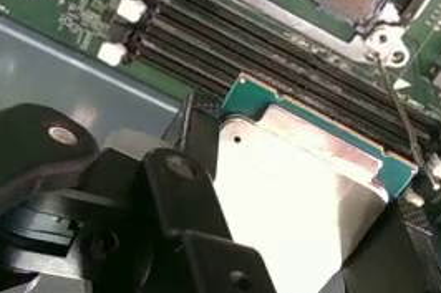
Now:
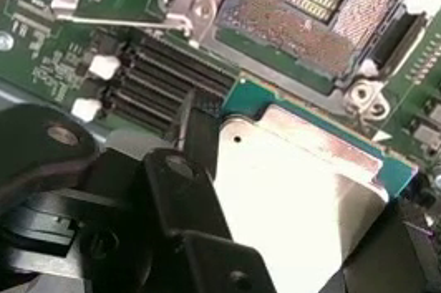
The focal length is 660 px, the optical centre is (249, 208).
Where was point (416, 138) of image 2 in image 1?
[435, 85]
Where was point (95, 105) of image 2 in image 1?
[120, 50]
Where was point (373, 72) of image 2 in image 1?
[394, 17]
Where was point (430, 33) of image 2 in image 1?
out of view
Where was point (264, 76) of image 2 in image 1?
[286, 23]
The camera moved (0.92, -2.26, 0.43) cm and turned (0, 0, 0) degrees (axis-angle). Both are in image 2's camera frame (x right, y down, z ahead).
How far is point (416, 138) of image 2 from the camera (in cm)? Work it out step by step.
Match in image 1: (435, 85)
Lens distortion: small
With the camera's turn undone = (435, 85) rotated by (0, 0, 0) degrees = (435, 85)
Parallax in y = 85 − 138 = -53 px
Pixels from centre = 85 − 208 = -123 px
Depth = (focal length × move down − pixels from centre × move ahead) ÷ parallax = (660 × (-2.26) − (-123) × 0.43) ÷ (-53) = (-1491.6 − (-52.89)) ÷ (-53) = -1438.71 ÷ (-53) = 27.1 cm
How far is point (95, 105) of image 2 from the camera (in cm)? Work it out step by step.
Match in image 1: (120, 50)
Lens distortion: small
With the camera's turn undone = (120, 50) rotated by (0, 0, 0) degrees = (120, 50)
Parallax in y = 50 − 105 = -55 px
Pixels from centre = 50 − 208 = -158 px
Depth = (focal length × move down − pixels from centre × move ahead) ÷ parallax = (660 × (-2.26) − (-158) × 0.43) ÷ (-55) = (-1491.6 − (-67.94)) ÷ (-55) = -1423.66 ÷ (-55) = 25.9 cm
